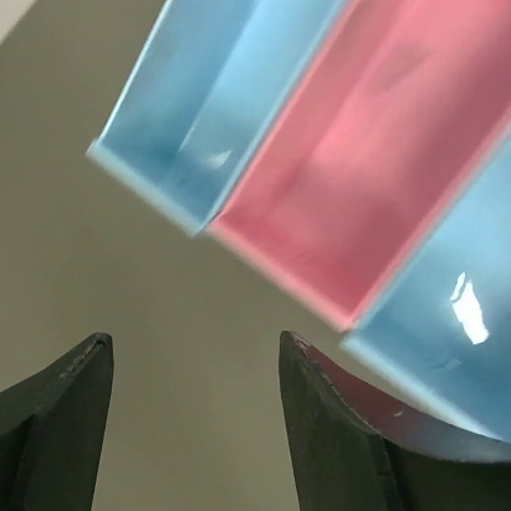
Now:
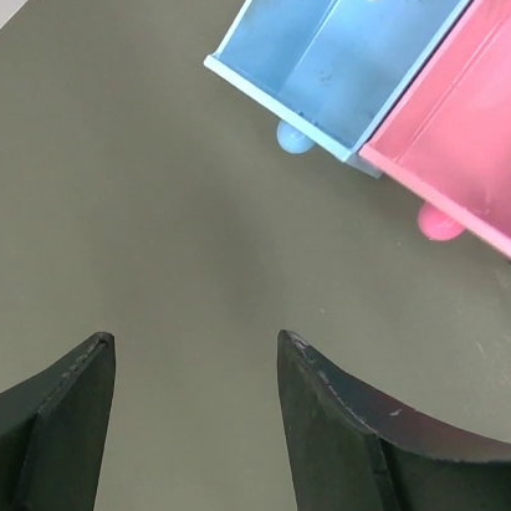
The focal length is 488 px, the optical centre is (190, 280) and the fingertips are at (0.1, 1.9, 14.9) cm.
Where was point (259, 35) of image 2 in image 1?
[142, 122]
